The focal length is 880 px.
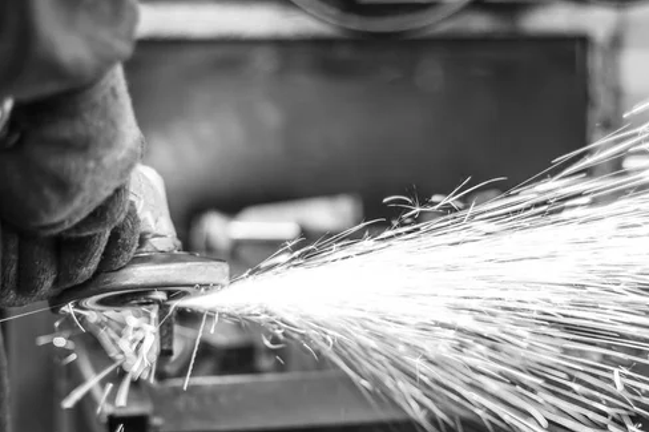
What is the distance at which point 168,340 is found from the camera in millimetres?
1144

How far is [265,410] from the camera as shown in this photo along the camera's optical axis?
5.81 ft

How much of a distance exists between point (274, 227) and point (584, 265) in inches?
44.4

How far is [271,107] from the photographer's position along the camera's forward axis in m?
2.55

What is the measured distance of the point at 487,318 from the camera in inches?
52.0

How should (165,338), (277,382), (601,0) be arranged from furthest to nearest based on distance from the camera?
(601,0), (277,382), (165,338)

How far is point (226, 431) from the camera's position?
176 centimetres

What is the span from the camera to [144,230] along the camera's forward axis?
1.04 metres

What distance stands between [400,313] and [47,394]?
35.5 inches

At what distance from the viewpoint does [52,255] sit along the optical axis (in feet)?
3.05

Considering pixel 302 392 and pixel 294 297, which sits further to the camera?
pixel 302 392

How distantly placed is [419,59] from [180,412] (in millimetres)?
1310

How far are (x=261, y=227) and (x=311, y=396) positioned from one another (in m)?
0.67

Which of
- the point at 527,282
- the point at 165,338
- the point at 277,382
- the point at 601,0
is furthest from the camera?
the point at 601,0

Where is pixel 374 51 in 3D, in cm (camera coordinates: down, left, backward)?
(-48, -14, -255)

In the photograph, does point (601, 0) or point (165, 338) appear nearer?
point (165, 338)

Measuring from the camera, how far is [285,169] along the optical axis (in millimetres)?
2567

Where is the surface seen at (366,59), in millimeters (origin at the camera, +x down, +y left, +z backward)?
(-456, -122, -2563)

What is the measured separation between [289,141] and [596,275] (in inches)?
53.3

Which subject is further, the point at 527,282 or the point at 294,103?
the point at 294,103

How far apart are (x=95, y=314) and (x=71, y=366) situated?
2.38 ft

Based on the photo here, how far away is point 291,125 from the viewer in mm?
2567

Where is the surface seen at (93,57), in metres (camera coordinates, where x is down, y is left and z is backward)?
(-0.13, 0.19, -0.75)
